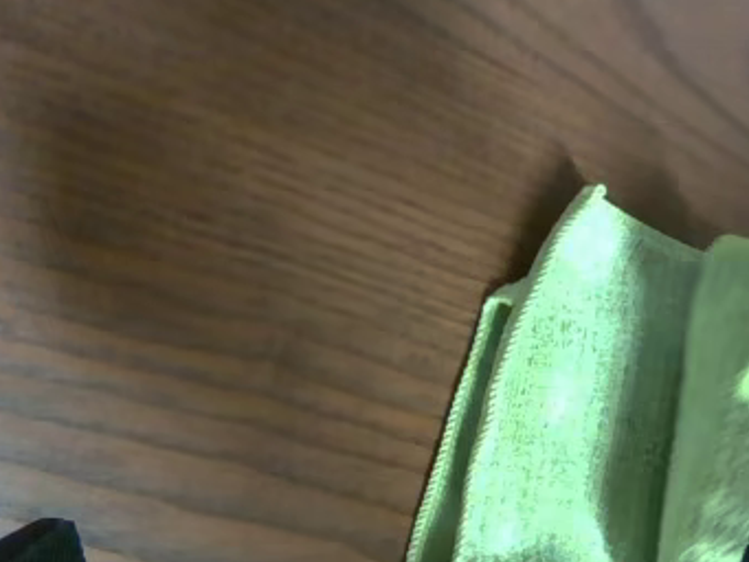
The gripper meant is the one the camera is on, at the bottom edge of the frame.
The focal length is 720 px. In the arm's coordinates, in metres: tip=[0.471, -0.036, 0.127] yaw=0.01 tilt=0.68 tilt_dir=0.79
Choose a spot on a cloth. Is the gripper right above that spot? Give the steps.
Cloth: at (609, 429)
Going straight down, the gripper lands at: (175, 417)
Offset right in the image ≈ 0.171 m
Offset up in the image ≈ -0.015 m
Image right, in the arm's axes = (cos(yaw), sin(yaw)) = (cos(0.01), sin(0.01)) = (1.000, 0.010)
Image up, in the arm's axes = (-sin(yaw), cos(yaw)) = (-0.010, 1.000)
Move = offset right · image right + offset up · image up = 0.171 · (1.000, 0.010) + (-0.015) · (-0.010, 1.000) = (0.171, -0.013) m
New position = tip + move = (0.471, -0.036) + (0.171, -0.013) = (0.642, -0.049) m
Distance to move = √(0.171² + (-0.013)²) = 0.171 m
Lined up (within 0.02 m)? 0.171 ≥ 0.02, so no
